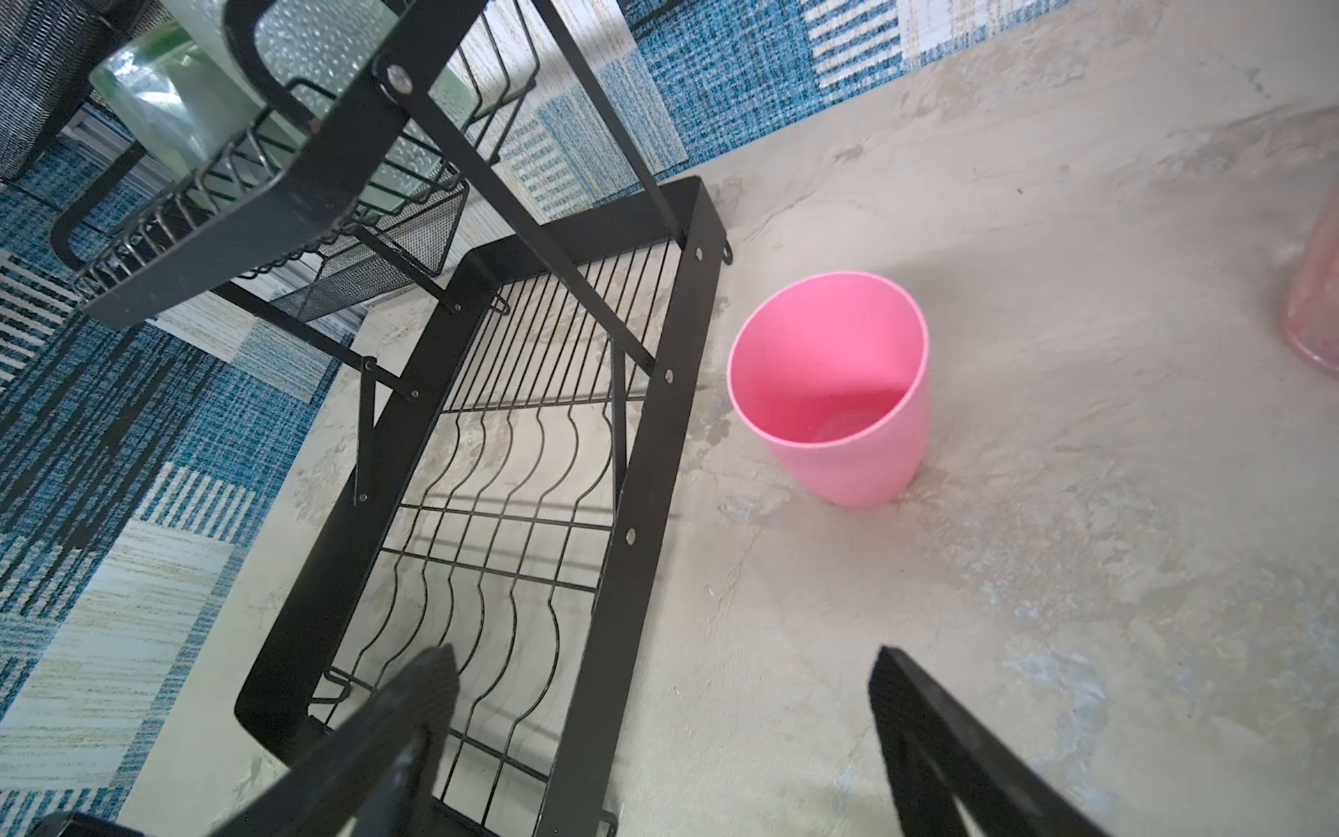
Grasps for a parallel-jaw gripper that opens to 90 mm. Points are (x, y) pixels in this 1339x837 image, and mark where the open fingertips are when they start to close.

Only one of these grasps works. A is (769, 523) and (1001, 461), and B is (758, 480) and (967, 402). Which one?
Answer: B

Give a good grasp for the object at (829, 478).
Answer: [[741, 428], [937, 347]]

